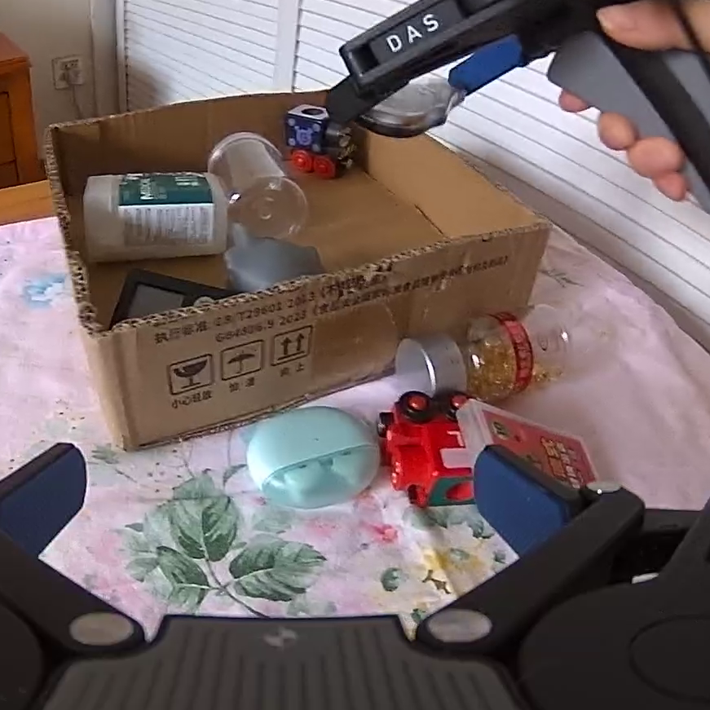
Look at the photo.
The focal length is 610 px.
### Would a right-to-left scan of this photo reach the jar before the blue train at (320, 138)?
yes

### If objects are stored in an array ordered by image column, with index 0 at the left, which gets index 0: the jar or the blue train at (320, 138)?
the blue train

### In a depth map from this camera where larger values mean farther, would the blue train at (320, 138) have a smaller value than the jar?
no

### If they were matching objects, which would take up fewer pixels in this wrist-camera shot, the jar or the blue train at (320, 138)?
the blue train

